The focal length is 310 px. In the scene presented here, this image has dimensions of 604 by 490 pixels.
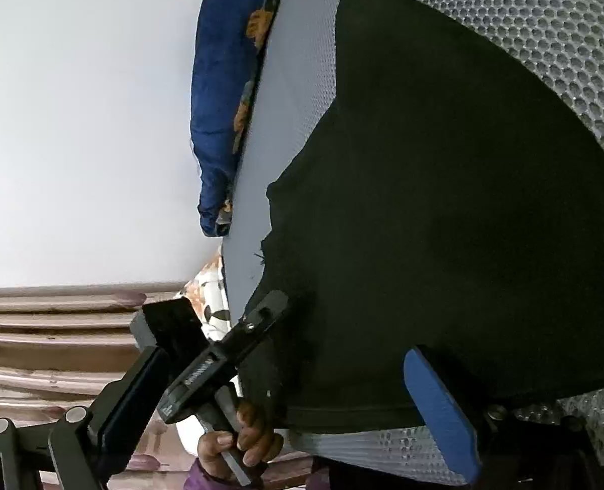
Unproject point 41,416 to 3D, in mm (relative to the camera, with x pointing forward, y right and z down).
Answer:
(838, -1150, 750)

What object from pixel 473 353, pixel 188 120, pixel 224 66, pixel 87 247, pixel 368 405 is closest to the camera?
pixel 473 353

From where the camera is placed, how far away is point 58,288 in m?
1.076

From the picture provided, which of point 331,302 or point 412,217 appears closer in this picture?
point 412,217

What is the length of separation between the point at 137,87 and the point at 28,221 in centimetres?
62.8

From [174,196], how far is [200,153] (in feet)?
0.936

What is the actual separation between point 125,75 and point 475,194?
0.668 m

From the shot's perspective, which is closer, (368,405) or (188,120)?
(368,405)

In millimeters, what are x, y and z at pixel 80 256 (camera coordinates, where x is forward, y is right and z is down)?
(953, -838, 32)

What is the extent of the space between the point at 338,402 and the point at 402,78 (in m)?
0.216

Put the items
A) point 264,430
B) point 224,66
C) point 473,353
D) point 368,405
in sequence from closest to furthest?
1. point 473,353
2. point 368,405
3. point 264,430
4. point 224,66

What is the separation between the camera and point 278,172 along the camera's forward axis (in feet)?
1.268

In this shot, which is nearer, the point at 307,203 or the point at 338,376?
the point at 338,376

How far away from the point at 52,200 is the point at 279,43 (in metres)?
0.788

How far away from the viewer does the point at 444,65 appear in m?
0.115

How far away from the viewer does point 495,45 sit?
0.090 m

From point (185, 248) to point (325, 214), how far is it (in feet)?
3.185

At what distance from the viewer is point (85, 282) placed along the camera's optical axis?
3.659 ft

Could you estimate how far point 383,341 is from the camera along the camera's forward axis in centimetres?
16.5

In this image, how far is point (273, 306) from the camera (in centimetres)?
25.4

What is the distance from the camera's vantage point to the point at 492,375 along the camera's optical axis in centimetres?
9.6

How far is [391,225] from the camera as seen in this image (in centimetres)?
15.8

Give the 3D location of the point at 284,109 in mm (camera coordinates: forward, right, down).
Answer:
(364, -21, -171)
